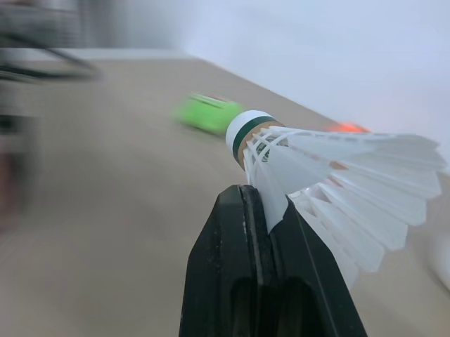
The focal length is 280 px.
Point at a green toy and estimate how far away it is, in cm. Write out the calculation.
Location: (208, 114)
Endpoints: (206, 131), (214, 97)
Apparent size = sqrt((214 - 206)^2 + (131 - 97)^2) = 35 px
Actual size: about 5.2 cm
Distance from the camera = focal length * actual size / apparent size = 280 * 5.2 / 35 = 41.6 cm
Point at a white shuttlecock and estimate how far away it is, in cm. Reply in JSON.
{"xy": [360, 186], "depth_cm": 11.5}
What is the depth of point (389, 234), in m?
0.120
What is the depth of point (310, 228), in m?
0.068
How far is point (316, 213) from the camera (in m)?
0.128
